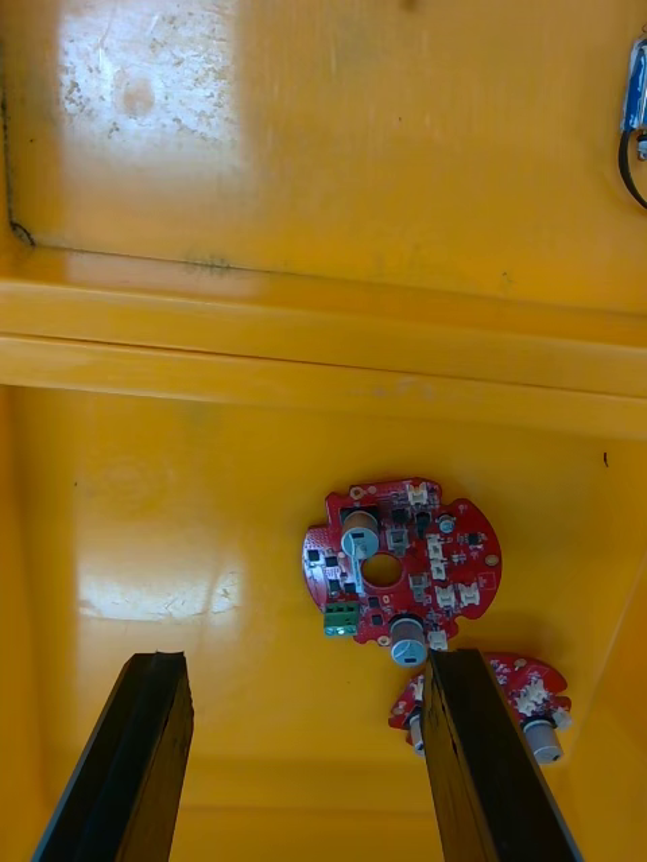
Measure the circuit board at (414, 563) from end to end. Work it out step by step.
Real size ~ 9.1 cm
Endpoints: (303, 563), (500, 563)
Apparent size = 500 - 303 = 197 px
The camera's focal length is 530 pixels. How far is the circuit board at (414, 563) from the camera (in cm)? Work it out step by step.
Depth = focal length * real size / apparent size = 530 * 9.1 / 197 = 24.5 cm
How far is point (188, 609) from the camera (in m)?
0.262
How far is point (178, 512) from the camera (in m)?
0.243
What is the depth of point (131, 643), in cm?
26.8
